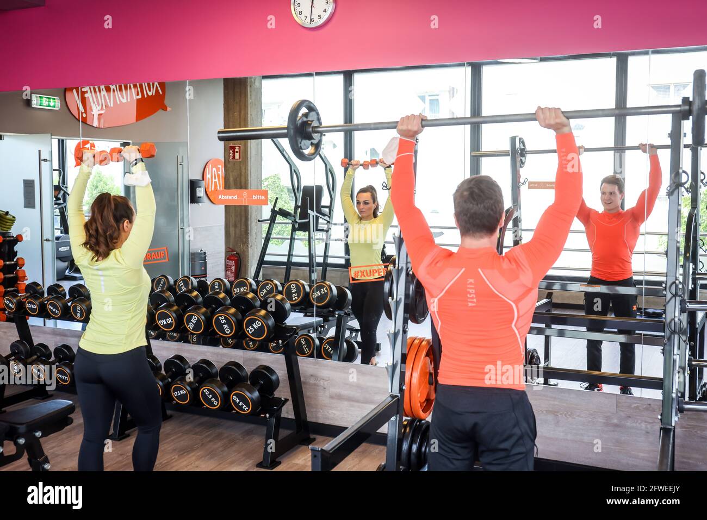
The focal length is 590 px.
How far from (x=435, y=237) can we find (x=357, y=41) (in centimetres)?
122

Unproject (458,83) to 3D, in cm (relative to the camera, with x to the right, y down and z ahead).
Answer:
(57, -96, 324)

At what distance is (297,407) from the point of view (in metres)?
3.61

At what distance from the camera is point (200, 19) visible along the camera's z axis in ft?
12.3

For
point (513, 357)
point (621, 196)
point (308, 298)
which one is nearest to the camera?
point (513, 357)

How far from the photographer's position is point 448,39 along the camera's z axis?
3.11m

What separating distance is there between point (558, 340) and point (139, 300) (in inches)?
109

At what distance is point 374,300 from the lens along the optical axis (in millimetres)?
3869

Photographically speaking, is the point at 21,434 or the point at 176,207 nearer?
the point at 21,434

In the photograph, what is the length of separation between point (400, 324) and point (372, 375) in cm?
149

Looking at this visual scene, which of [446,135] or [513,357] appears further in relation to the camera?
[446,135]

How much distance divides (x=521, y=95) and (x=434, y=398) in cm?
181

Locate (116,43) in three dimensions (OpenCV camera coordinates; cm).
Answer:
(-163, -149, 408)

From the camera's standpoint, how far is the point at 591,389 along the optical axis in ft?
10.6

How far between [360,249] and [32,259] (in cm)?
303

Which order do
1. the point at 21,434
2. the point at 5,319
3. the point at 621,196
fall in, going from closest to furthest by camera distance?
the point at 21,434, the point at 621,196, the point at 5,319

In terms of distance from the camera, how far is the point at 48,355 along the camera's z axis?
423 cm

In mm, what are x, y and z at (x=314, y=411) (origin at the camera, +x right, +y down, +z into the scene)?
(-245, 954, 3752)

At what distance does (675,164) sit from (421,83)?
1603 mm

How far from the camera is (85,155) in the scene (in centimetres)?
265

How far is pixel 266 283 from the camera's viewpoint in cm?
385

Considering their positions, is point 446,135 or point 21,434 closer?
point 21,434

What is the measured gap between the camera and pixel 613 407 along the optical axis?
3029 millimetres
